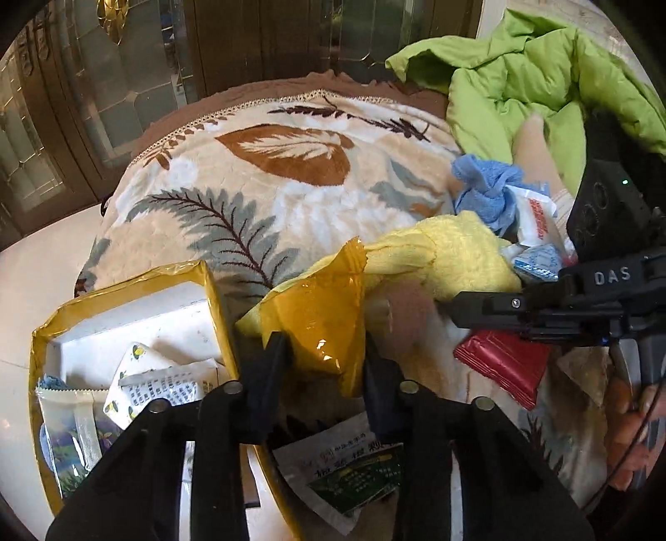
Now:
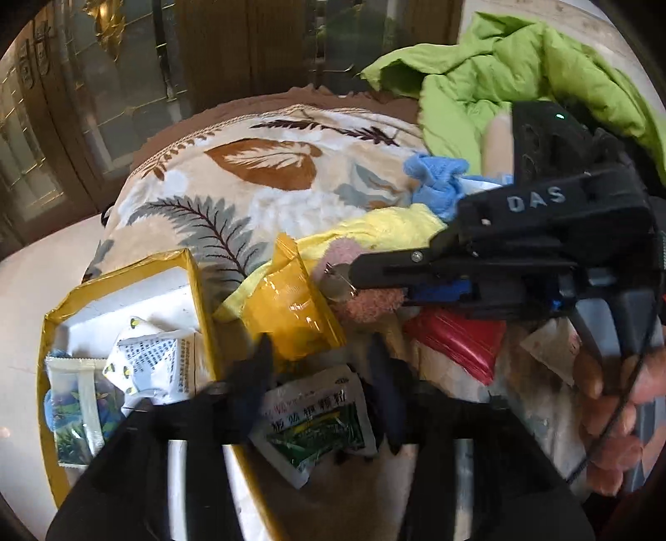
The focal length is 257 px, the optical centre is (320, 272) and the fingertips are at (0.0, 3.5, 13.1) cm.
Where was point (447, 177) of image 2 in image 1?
[502, 185]
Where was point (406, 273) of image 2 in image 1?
[501, 314]
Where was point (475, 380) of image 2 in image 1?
[519, 405]
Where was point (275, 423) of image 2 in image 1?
[320, 471]
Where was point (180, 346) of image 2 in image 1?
[202, 391]
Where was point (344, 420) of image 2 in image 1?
[394, 463]
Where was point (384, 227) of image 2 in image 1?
[445, 241]
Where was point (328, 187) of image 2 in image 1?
[363, 184]
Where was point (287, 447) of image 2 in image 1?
[332, 494]
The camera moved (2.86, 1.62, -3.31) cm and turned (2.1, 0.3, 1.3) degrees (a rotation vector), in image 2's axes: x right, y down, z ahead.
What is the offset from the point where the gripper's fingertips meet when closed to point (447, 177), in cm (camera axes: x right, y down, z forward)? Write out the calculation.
Same point in image 1: (502, 185)
Lens distortion: too large to triangulate
Estimated depth ≈ 18.7 cm
Right of the camera ≈ 10.7 cm
Down from the camera ≈ -8.0 cm
From the fingertips = (right, down, depth) - fingertips = (10.7, -8.0, 18.7) - (0.0, 3.5, 13.1) = (10.7, -11.5, 5.6) cm
Would closing now pinch that exact spot? no
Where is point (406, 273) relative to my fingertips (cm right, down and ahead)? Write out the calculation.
Same point in image 1: (501, 314)
Lens distortion: too large to triangulate
Estimated depth ≈ 11.2 cm
Right of the camera ≈ 3.9 cm
Down from the camera ≈ 0.0 cm
From the fingertips = (right, down, depth) - fingertips = (3.9, 0.0, 11.2) - (0.0, 3.5, 13.1) = (3.9, -3.5, -1.9) cm
Would closing now pinch that exact spot? no
